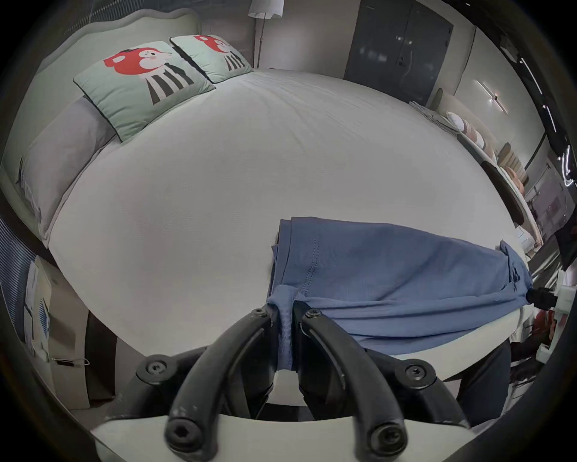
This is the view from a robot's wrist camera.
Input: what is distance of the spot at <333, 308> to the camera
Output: 13.1 centimeters.
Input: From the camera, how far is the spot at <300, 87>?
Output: 49.4 centimeters.
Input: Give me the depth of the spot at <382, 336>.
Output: 11.7 centimeters.
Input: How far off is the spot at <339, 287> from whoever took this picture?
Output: 13.8 centimeters.
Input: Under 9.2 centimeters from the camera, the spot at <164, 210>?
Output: No.
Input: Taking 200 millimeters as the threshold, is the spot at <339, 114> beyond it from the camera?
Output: Yes.
